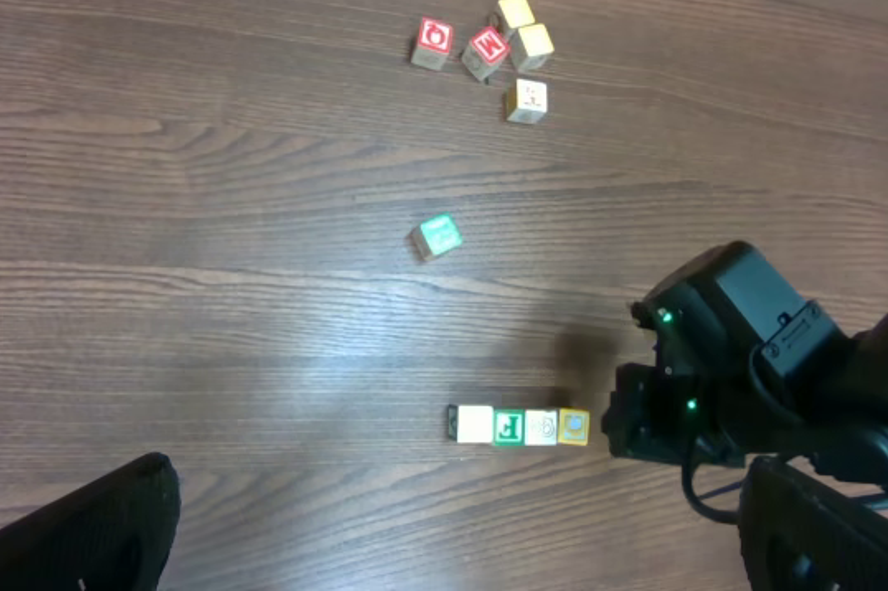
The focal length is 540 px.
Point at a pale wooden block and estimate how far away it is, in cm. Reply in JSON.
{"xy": [527, 94], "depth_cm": 50.4}
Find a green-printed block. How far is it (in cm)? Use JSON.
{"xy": [509, 418], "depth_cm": 45.7}
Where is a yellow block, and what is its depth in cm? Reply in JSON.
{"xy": [575, 420], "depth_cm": 47.4}
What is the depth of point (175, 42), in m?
0.448
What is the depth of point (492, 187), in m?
0.516
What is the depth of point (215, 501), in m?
0.409
